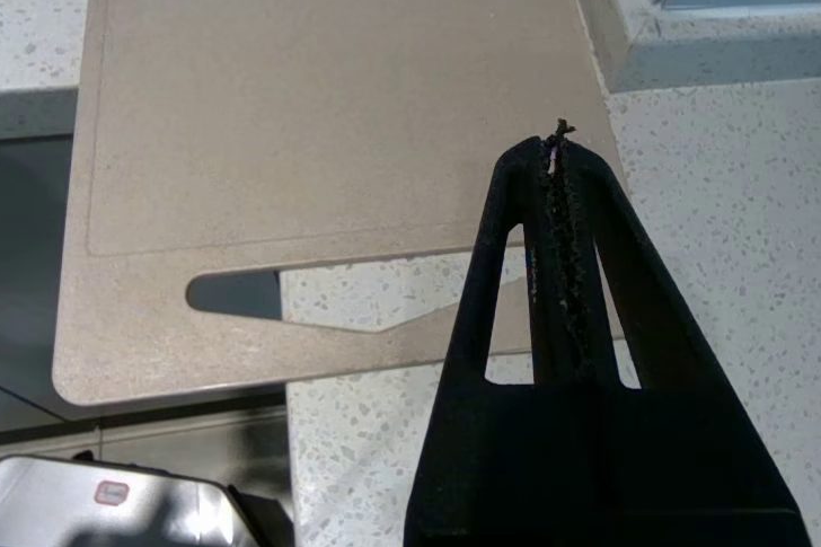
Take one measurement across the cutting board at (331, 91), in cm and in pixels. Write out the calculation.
Actual size ≈ 24.4 cm
Edge pixels: (79, 93), (599, 89)
Size in pixels = √((599 − 79)² + (93 − 89)²) = 520 px
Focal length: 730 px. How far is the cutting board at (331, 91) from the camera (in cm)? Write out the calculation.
Depth = focal length × actual size ÷ size in pixels = 730 × 24.4 ÷ 520 = 34.3 cm
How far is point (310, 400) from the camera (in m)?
0.283
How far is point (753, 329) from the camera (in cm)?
32.6
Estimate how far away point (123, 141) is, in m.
0.316
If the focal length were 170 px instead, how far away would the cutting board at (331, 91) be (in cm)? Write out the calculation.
Depth = focal length × actual size ÷ size in pixels = 170 × 24.4 ÷ 520 = 8.0 cm
